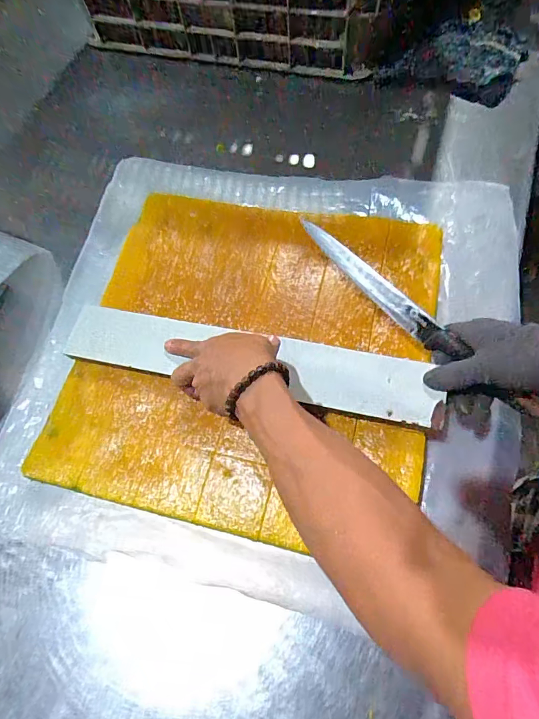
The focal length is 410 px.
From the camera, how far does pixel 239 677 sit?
41.0 centimetres

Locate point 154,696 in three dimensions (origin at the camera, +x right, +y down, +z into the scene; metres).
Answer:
(-0.114, 0.334, 0.410)

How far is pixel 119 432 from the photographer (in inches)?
19.27

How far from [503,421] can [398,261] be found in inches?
9.25

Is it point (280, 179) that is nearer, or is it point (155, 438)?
point (155, 438)

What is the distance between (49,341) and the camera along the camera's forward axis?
0.585m

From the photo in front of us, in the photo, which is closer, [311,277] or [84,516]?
[84,516]

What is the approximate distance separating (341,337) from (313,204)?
25.2 cm

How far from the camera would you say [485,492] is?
470mm

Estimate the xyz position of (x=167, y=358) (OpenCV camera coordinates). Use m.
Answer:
(-0.122, -0.001, 0.494)

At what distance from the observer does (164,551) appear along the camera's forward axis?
1.475 ft

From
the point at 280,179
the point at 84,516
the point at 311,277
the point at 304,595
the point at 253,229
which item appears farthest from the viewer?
the point at 280,179

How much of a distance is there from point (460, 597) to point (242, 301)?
1.331 ft

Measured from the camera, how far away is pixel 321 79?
775 millimetres

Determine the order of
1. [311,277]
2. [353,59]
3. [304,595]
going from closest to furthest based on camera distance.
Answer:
[304,595]
[311,277]
[353,59]

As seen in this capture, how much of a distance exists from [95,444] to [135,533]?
112 mm

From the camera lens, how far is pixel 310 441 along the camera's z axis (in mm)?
295

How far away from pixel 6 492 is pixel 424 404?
19.31 inches

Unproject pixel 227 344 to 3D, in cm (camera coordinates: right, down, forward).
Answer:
(-4.2, -1.5, 41.8)

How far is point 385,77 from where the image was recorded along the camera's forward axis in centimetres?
73.4

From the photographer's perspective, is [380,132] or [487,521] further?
[380,132]

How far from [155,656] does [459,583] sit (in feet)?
1.145

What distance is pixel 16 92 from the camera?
0.645 meters
